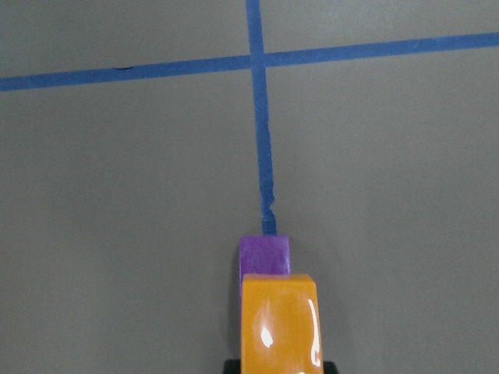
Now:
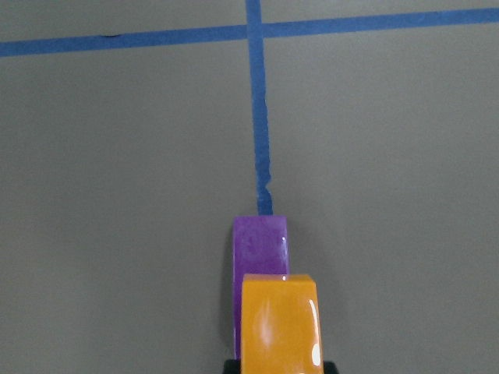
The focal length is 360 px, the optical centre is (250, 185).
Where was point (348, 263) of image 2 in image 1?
[349, 279]
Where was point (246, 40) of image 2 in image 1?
[250, 70]
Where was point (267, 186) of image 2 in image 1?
[271, 207]
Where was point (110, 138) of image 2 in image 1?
[124, 163]
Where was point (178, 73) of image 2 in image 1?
[186, 102]
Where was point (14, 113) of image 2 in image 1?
[35, 141]
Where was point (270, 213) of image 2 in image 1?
[274, 232]
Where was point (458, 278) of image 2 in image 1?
[453, 292]
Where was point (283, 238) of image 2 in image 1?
[286, 257]
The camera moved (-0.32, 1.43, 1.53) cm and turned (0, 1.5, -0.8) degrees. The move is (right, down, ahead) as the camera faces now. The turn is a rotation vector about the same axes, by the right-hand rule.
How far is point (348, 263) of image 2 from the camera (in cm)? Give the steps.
Match in image 1: (349, 279)
Lens distortion: small
Without the rotation = (349, 279) rotated by (0, -1.5, 0.8) degrees = (338, 280)
Shift in y = 280 - 263 = 17 px
Pixels from centre = 280 - 185 = 95 px
Depth = (focal length * move down - pixels from centre * move ahead) / shift = (360 * 1.43 - 95 * 1.53) / 17 = (514.8 - 145.35) / 17 = 369.45 / 17 = 21.7 cm
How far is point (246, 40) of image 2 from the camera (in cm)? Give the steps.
Match in image 1: (250, 70)
Lens distortion: small
Without the rotation = (250, 70) rotated by (0, -1.5, 0.8) degrees = (242, 70)
Shift in y = 70 - 40 = 30 px
Pixels from centre = 70 - 185 = -115 px
Depth = (focal length * move down - pixels from centre * move ahead) / shift = (360 * 1.43 - (-115) * 1.53) / 30 = (514.8 - (-175.95)) / 30 = 690.75 / 30 = 23.0 cm
